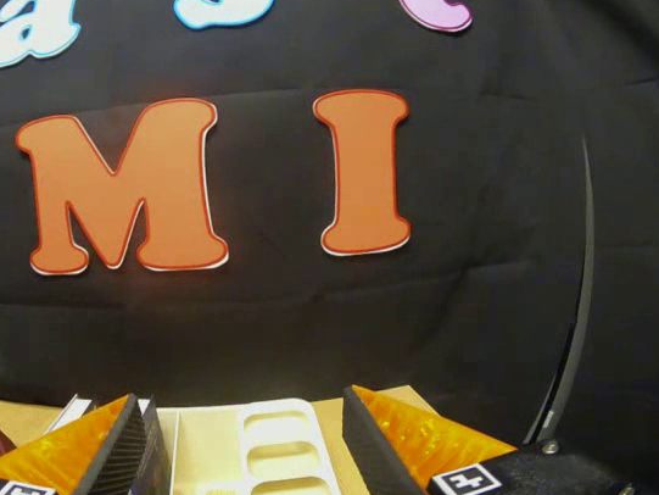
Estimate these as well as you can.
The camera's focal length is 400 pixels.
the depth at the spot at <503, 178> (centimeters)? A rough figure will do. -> 71
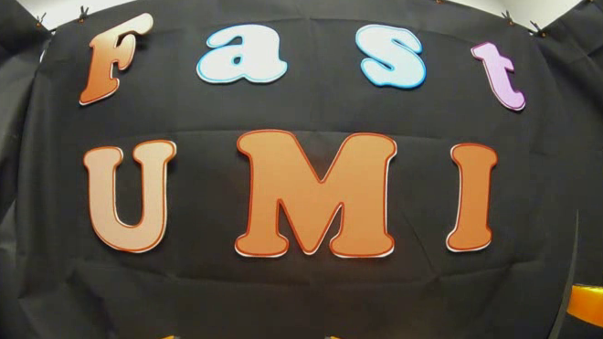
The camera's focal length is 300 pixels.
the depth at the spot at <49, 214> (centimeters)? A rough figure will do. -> 59
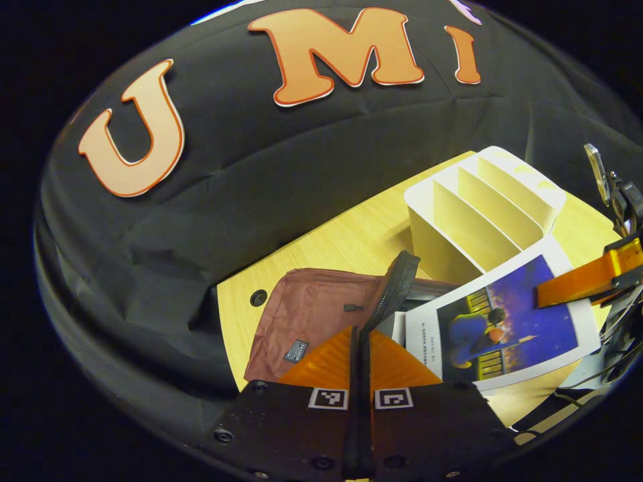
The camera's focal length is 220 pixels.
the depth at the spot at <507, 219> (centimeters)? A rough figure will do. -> 30
